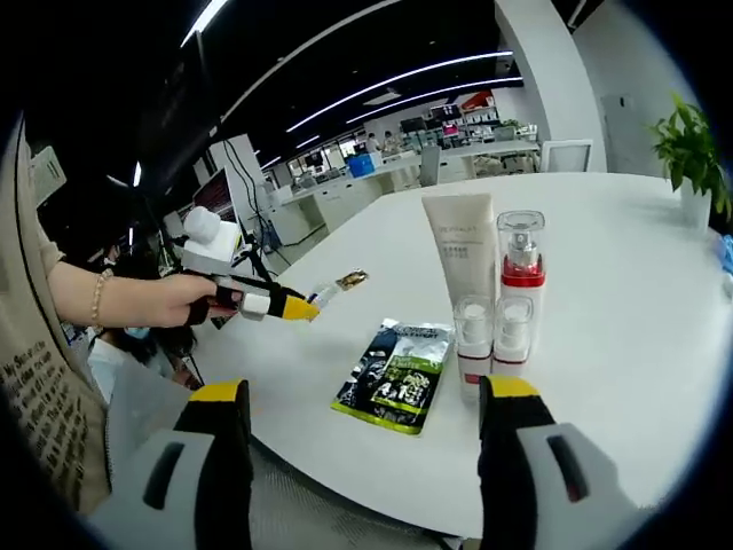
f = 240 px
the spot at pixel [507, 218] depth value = 15.8 cm
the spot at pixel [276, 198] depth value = 362.2 cm
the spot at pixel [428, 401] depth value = 22.1 cm
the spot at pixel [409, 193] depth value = 109.4 cm
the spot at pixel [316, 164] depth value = 530.4 cm
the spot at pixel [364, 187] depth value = 268.8 cm
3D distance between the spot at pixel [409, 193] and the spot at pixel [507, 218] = 100.5 cm
